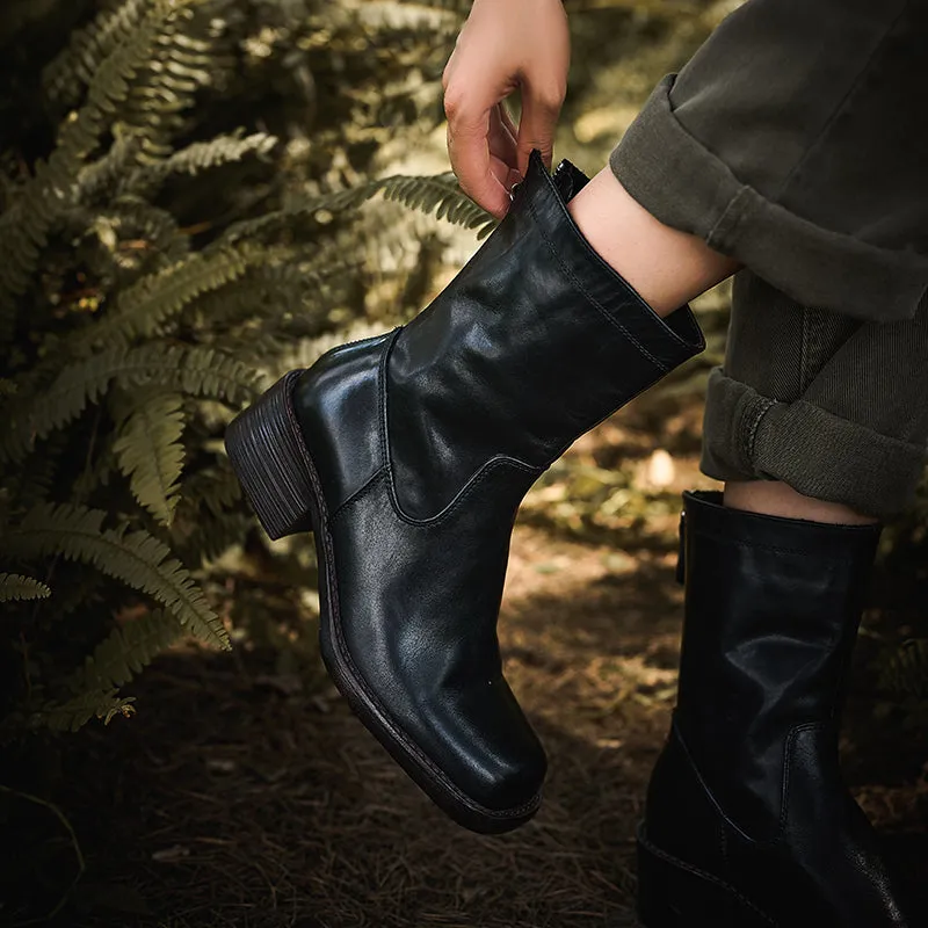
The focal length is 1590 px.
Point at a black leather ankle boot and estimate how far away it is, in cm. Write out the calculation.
Pixel: (449, 486)
Edges: (389, 751), (537, 157)
Size in pixels = sqrt((537 - 389)**2 + (751 - 157)**2) = 612 px
True size ~ 31.8 cm
Depth = focal length * true size / size in pixels = 1590 * 31.8 / 612 = 82.6 cm
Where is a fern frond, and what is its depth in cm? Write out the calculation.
Pixel: (392, 189)
Edges: (227, 229), (485, 210)
Size in pixels = sqrt((485 - 227)**2 + (229 - 210)**2) = 259 px
True size ~ 15.7 cm
Depth = focal length * true size / size in pixels = 1590 * 15.7 / 259 = 96.4 cm
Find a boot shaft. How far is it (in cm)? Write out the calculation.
Pixel: (522, 350)
Edges: (397, 483), (602, 260)
Size in pixels = sqrt((602 - 397)**2 + (483 - 260)**2) = 303 px
True size ~ 15.5 cm
Depth = focal length * true size / size in pixels = 1590 * 15.5 / 303 = 81.3 cm
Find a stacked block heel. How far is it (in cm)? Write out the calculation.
Pixel: (273, 462)
Edges: (262, 394), (284, 535)
Size in pixels = sqrt((284 - 262)**2 + (535 - 394)**2) = 143 px
True size ~ 7.9 cm
Depth = focal length * true size / size in pixels = 1590 * 7.9 / 143 = 87.8 cm
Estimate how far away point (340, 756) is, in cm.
103.8
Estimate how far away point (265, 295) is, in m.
1.074
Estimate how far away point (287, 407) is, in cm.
88.1
